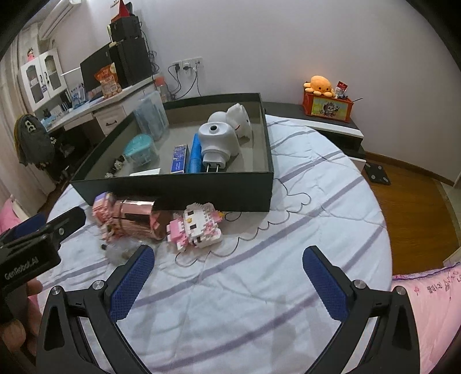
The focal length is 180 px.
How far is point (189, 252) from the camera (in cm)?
16.5
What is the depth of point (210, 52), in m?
0.953
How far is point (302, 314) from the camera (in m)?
0.112
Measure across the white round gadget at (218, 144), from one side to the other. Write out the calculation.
Physical span ≈ 4.9 cm
Opposite edges: (201, 147), (238, 141)
Span in the image = √((238 − 201)² + (147 − 141)²) = 37 px
